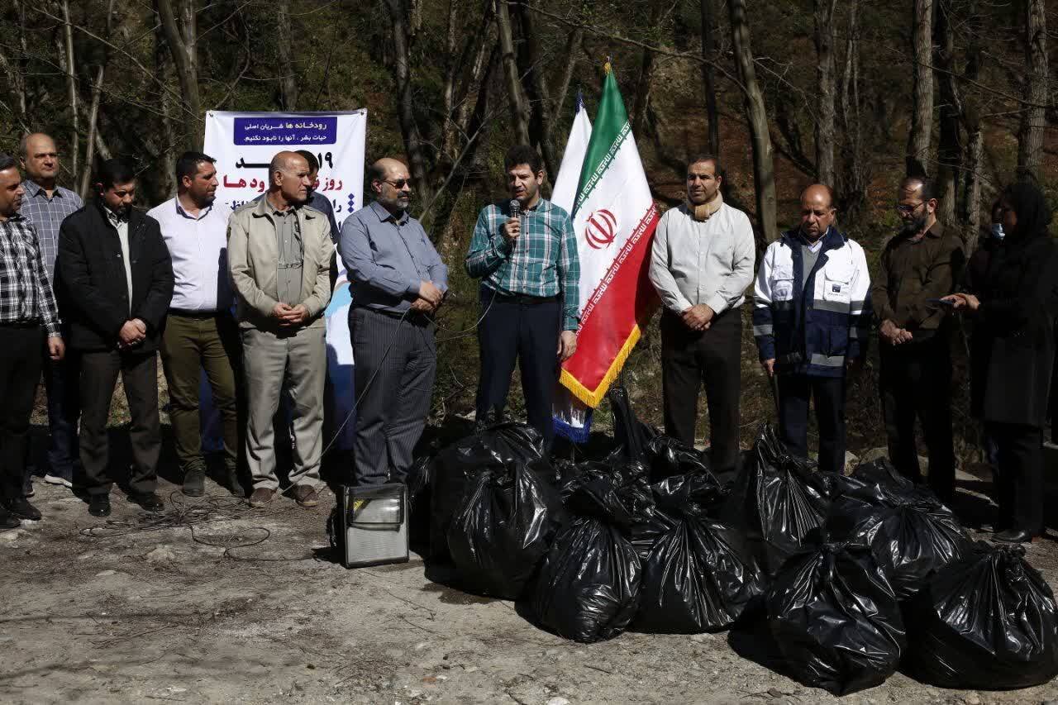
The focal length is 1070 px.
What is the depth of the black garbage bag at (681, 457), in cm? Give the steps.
Endpoints: (650, 473), (713, 473)
Physical size ≈ 33.8 cm
Size in the image = 713 - 650 = 63 px
Distance from the camera = focal length · physical size / size in the image = 1070 · 33.8 / 63 = 574.1 cm
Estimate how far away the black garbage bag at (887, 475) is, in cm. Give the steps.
Endpoints: (854, 468), (916, 490)
Physical size ≈ 32.7 cm
Size in the image = √((916 - 854)² + (490 - 468)²) = 66 px
Distance from the camera = focal length · physical size / size in the image = 1070 · 32.7 / 66 = 530.1 cm
